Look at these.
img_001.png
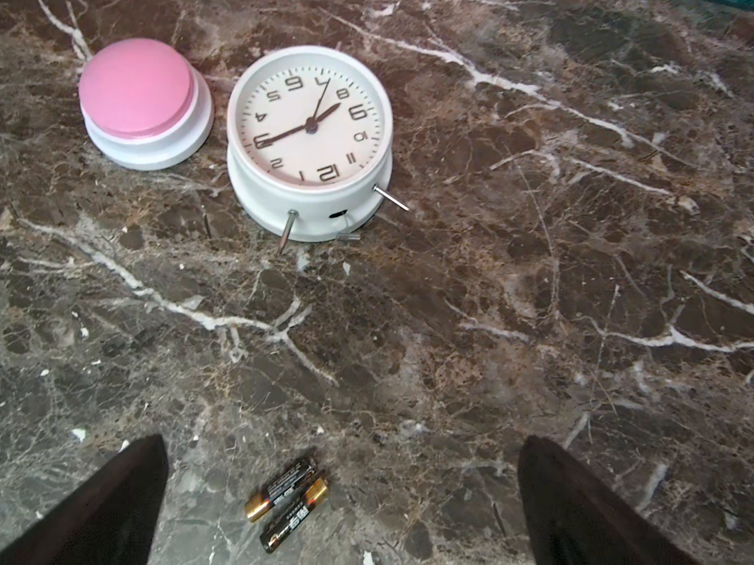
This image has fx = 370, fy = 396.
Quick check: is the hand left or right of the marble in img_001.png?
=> right
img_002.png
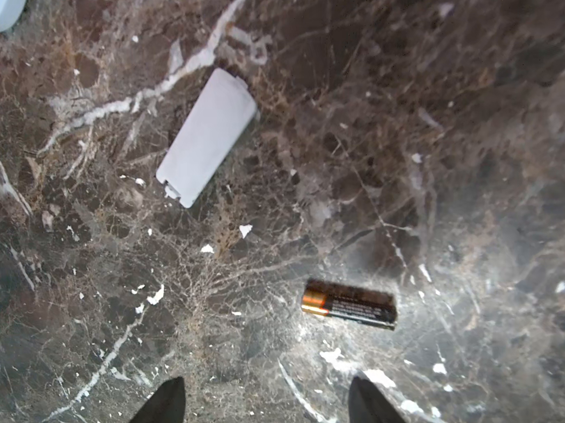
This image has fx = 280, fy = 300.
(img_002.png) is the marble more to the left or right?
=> right
